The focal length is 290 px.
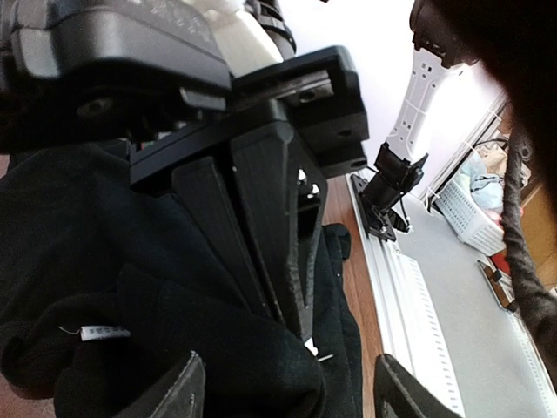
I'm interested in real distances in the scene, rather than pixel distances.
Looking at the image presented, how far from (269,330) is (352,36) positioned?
2.130ft

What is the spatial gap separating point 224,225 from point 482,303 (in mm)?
623

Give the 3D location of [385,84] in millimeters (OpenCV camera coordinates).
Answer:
(229, -307, 608)

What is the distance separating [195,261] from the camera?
26.4 centimetres

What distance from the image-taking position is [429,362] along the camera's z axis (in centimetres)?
31.3

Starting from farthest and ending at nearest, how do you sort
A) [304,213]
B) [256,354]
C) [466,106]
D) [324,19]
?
[466,106], [324,19], [304,213], [256,354]

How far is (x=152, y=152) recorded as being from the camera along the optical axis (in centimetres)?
11.0

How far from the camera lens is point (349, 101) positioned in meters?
0.11

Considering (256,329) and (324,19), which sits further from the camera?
(324,19)

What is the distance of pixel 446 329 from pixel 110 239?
0.46m

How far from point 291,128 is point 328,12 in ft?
1.98

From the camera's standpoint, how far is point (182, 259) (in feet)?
0.85

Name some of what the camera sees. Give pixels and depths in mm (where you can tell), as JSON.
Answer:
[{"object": "brooch", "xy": [312, 347]}, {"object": "shirt", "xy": [88, 261], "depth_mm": 211}, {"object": "white woven label", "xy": [96, 332]}]

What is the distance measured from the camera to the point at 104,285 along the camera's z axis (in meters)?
0.20

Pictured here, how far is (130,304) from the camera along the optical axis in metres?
0.10

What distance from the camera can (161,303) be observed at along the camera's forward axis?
0.335 ft

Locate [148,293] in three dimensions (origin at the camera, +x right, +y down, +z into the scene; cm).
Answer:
(-5.4, 3.0, 10.4)

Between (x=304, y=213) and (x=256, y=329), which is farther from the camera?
(x=304, y=213)
